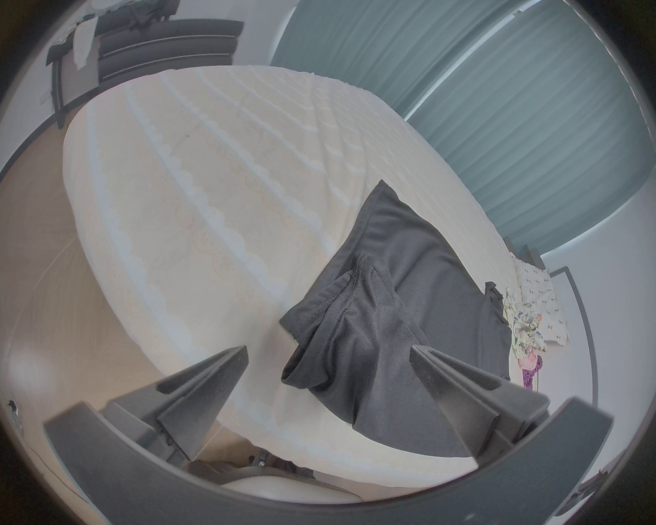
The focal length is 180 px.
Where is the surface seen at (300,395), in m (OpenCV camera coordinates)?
(-0.020, 0.099, 0.111)

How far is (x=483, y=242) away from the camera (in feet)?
1.88

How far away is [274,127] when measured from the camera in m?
0.23

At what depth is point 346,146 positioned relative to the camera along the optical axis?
299mm

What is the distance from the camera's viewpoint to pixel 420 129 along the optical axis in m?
1.10

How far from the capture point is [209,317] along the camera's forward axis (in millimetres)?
107

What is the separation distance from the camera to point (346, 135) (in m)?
0.33

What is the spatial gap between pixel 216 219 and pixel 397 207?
0.836 feet

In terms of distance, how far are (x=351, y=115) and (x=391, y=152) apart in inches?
6.39

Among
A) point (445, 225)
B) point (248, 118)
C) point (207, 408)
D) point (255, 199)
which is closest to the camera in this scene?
point (207, 408)

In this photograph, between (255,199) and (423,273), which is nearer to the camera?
(255,199)

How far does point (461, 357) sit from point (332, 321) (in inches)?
9.69

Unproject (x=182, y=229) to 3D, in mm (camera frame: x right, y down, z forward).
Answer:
(-119, -28, 119)

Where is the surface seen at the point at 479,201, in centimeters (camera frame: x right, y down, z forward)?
(131.4, -52.9, 119.4)

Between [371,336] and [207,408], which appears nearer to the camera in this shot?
[207,408]

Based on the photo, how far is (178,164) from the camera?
5.29 inches

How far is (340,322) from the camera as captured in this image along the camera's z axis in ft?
0.43

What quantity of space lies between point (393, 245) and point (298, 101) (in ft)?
1.28

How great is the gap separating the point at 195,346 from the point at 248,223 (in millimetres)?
109

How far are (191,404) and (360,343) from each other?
108 millimetres

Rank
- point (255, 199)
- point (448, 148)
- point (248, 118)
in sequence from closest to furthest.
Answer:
point (255, 199)
point (248, 118)
point (448, 148)

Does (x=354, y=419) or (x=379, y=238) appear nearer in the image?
(x=354, y=419)

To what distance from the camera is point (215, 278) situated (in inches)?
4.71
